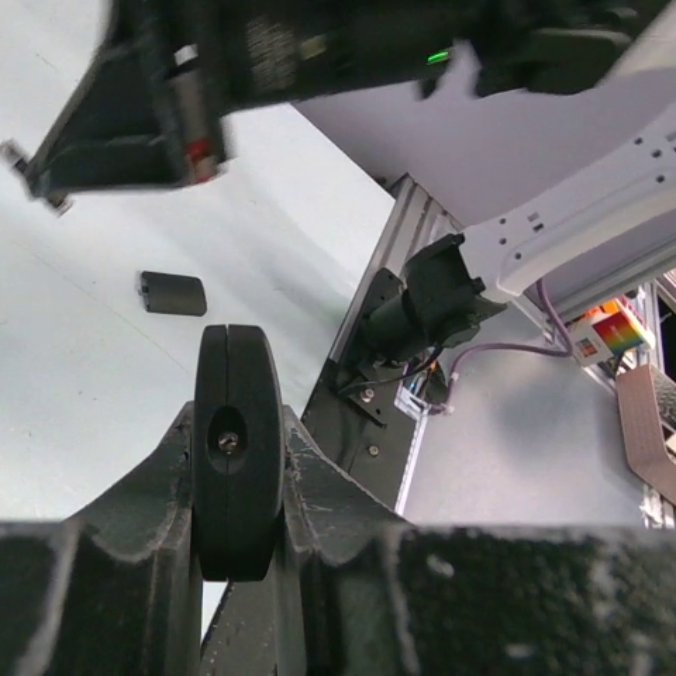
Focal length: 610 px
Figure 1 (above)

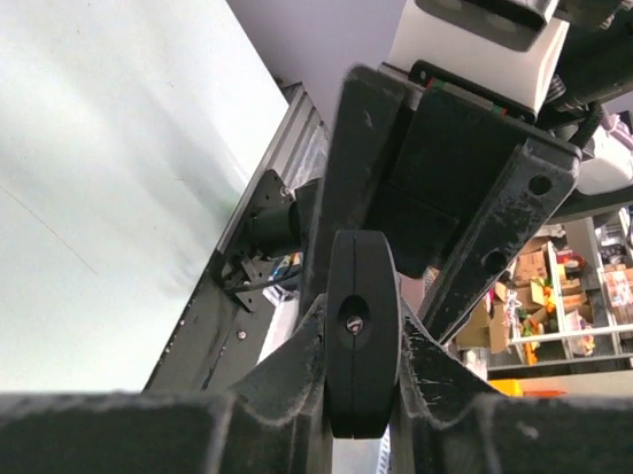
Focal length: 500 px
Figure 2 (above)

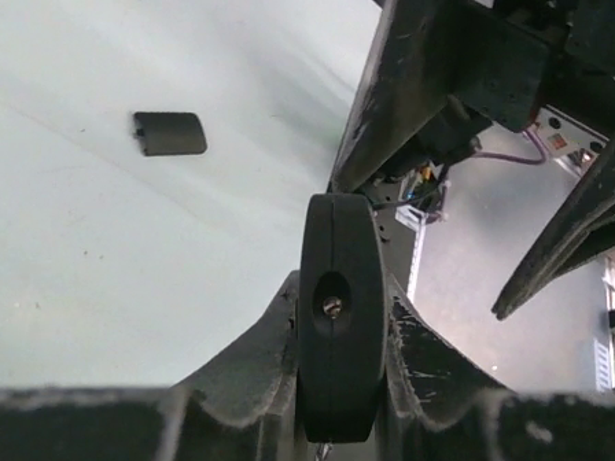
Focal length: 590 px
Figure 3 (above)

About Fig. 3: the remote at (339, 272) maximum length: 40 mm
